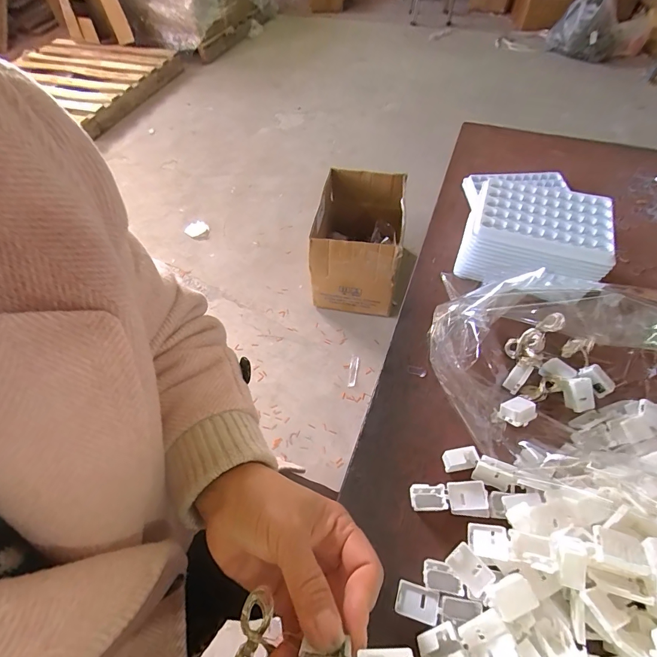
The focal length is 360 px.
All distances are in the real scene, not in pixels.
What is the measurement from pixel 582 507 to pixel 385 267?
89.8 centimetres

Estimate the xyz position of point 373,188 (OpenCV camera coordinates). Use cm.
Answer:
(15.8, -49.0, 126.9)

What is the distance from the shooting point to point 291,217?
5.362ft

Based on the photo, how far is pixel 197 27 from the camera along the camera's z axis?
2.181 meters

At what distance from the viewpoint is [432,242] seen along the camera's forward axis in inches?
17.64

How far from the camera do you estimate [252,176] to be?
1758 mm

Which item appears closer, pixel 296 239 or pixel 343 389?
pixel 343 389

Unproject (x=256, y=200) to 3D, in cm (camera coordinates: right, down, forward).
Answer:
(-32.8, -58.9, 167.0)

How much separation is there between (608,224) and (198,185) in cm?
177.7

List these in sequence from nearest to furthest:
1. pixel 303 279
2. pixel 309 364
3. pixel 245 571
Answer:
pixel 245 571 → pixel 309 364 → pixel 303 279

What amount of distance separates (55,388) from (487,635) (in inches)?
11.26

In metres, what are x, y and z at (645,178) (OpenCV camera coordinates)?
(0.452, -0.215, 0.519)

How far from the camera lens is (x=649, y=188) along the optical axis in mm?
499

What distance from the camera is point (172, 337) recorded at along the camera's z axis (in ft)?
1.061

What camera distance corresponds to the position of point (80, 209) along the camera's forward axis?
0.642 ft

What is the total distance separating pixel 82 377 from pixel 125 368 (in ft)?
0.072

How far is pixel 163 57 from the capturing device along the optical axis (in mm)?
2257

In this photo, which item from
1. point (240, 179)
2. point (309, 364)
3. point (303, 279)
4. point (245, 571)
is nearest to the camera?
point (245, 571)

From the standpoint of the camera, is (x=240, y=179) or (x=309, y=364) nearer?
(x=309, y=364)

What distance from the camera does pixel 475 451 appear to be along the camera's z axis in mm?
293

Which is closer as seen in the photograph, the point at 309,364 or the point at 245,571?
the point at 245,571

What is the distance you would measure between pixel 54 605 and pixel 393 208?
4.293 ft

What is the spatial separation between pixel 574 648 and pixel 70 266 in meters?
0.360
